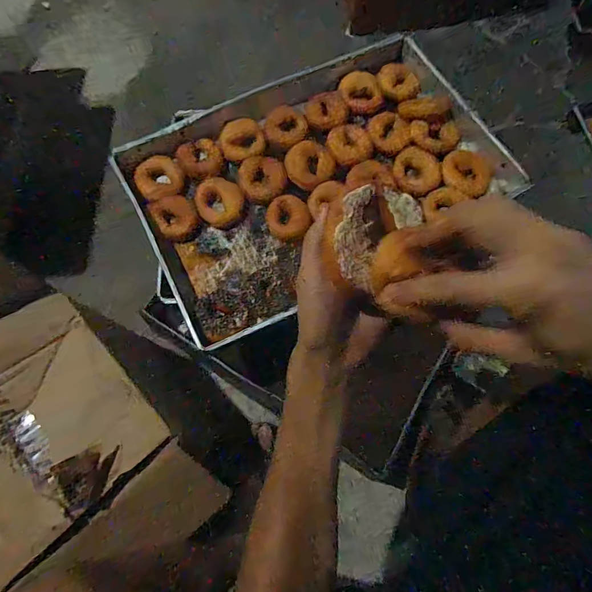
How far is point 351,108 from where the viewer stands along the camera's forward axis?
736 millimetres

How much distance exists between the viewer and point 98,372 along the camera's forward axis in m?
0.47

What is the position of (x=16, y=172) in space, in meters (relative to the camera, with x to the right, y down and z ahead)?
(-0.439, -0.194, 0.611)

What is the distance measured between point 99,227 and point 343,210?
61.2 cm

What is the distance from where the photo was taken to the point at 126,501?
0.43 m

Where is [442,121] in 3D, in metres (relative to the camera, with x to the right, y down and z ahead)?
(0.264, -0.313, 0.699)

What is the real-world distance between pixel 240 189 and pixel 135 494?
49.3 cm

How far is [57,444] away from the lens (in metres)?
0.43

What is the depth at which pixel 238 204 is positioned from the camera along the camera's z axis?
0.69m

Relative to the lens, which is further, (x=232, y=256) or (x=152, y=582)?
(x=232, y=256)

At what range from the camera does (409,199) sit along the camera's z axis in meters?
0.29

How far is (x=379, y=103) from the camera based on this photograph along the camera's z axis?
28.63 inches

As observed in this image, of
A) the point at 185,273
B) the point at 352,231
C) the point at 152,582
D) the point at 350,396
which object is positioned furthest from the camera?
the point at 185,273

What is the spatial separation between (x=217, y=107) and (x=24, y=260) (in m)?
0.42

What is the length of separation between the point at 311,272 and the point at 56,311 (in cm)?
35.8

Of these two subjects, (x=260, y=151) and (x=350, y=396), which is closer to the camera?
(x=350, y=396)

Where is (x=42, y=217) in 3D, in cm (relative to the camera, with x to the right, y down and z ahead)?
(-42.3, -13.1, 64.9)

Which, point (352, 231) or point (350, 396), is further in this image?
point (350, 396)

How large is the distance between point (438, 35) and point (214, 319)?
66.8 centimetres

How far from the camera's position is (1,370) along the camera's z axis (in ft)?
1.44

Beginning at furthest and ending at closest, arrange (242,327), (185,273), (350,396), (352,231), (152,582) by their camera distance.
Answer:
(185,273), (242,327), (152,582), (350,396), (352,231)

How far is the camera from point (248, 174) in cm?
69.9

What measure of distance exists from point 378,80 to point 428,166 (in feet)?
0.67
